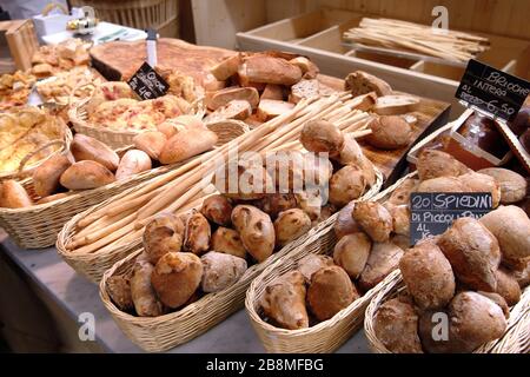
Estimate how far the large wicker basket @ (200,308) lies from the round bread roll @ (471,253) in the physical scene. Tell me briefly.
approx 34.7cm
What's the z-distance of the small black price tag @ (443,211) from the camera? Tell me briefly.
Somewhere near 94.3cm.
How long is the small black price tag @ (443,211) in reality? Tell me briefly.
Looks like 11.1cm.
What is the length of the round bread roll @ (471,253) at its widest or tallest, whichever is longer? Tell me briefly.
Approximately 9.4cm.
